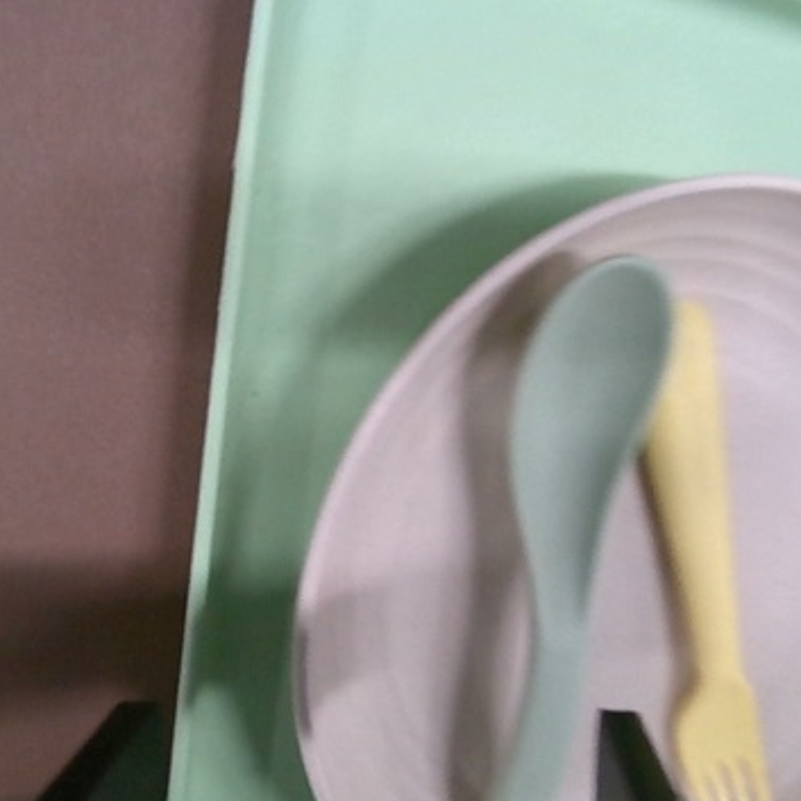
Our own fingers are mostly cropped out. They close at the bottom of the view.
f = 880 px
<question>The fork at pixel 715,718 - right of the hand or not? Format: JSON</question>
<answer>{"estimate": true}</answer>
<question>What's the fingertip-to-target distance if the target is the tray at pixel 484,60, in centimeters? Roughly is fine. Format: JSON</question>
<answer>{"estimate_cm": 14}</answer>
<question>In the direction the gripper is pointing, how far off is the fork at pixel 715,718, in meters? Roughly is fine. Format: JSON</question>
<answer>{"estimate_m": 0.07}</answer>
